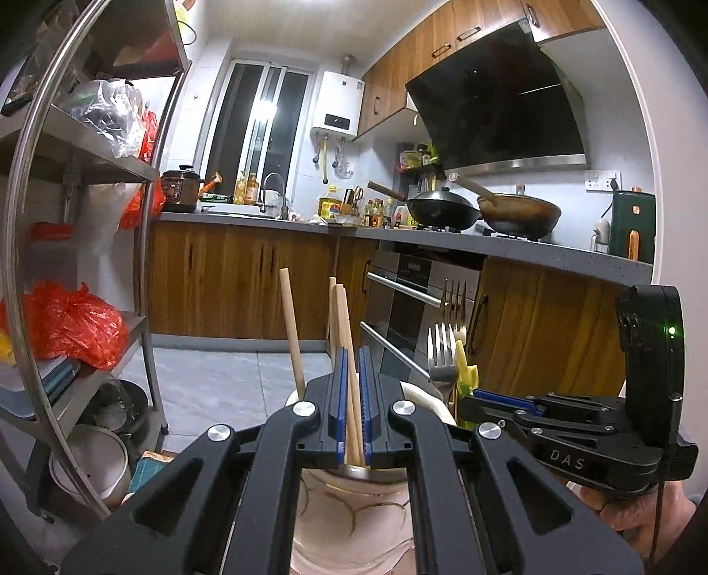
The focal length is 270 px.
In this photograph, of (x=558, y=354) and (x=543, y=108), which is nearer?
(x=558, y=354)

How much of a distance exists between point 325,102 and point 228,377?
1.942m

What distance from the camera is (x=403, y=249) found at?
0.970 metres

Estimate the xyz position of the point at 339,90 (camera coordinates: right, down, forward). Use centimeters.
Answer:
(-8.7, -154.4, 168.7)

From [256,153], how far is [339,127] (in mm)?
680

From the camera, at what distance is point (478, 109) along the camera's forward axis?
3.118 feet

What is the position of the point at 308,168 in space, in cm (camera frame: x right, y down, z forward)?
(-32.4, -93.3, 192.9)

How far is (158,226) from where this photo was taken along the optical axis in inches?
46.26

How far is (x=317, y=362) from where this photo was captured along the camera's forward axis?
5.137 feet

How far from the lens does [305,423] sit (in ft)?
0.242

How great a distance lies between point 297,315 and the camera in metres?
1.583

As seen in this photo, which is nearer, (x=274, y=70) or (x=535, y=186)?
(x=535, y=186)

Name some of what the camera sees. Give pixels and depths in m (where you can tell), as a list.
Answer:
- cream ceramic holder (350, 509): 0.087 m
- wooden chopstick (343, 319)
- oven (412, 305)

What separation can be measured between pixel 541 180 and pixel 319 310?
1.388 metres

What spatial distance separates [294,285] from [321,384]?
1479mm

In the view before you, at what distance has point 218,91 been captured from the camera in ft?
5.107

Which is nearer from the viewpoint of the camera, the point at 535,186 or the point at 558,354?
the point at 558,354

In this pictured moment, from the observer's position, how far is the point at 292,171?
6.469 ft
